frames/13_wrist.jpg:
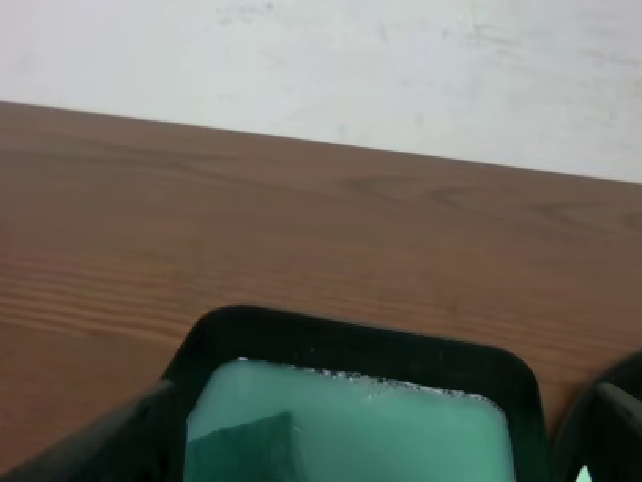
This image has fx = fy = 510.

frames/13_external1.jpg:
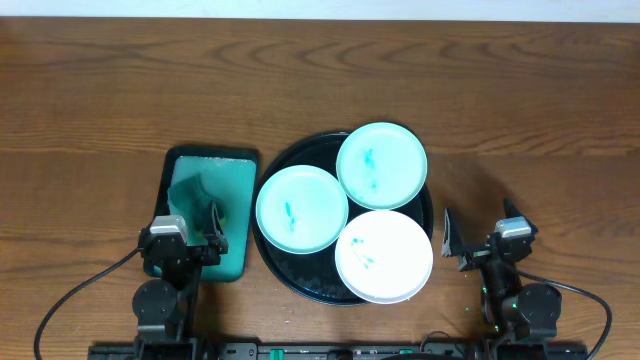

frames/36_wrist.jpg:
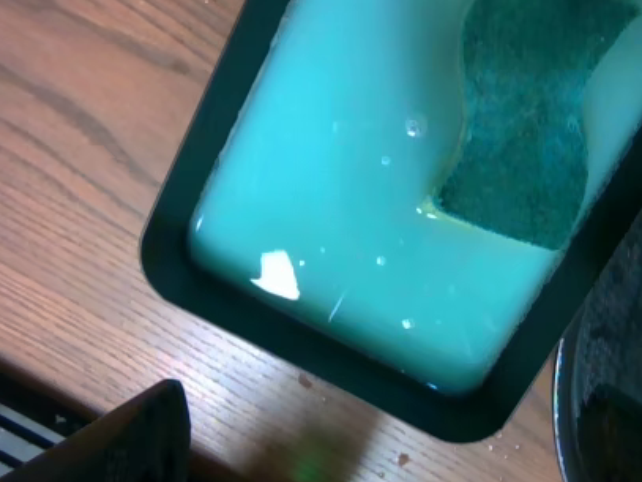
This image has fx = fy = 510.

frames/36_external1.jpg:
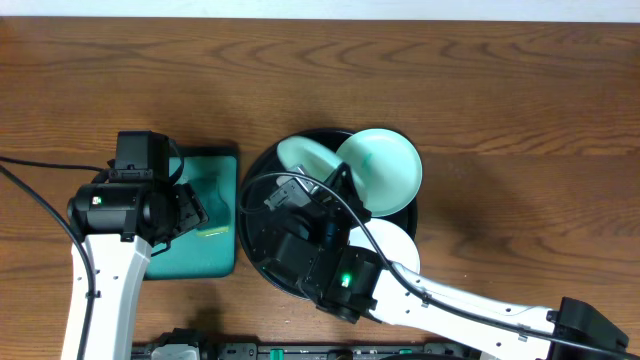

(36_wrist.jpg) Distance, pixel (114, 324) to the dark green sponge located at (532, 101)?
0.240 meters.
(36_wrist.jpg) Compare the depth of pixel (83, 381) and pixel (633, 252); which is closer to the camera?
Pixel (633, 252).
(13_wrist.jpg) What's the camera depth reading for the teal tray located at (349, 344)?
0.295 meters.
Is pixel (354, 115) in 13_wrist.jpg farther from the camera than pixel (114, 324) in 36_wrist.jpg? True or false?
True.
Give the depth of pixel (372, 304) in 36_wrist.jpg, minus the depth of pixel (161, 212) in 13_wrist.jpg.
-0.193 meters.
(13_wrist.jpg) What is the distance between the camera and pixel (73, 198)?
0.468 meters.
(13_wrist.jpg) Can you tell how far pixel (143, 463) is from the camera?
0.085 meters.
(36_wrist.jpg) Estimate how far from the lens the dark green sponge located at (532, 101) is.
0.195 meters.
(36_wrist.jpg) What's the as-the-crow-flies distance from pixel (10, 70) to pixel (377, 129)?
0.185 meters.
